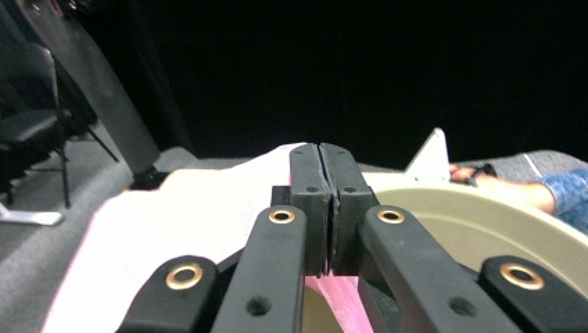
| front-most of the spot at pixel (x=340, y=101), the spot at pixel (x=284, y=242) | spot at pixel (x=284, y=242) |
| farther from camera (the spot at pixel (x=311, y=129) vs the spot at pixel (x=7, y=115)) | spot at pixel (x=7, y=115) |
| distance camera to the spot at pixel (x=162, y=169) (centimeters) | 161 |
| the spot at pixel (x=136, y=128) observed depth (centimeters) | 141 |
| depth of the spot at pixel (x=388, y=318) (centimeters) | 7 |
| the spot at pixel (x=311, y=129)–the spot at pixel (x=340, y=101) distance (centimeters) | 18 |
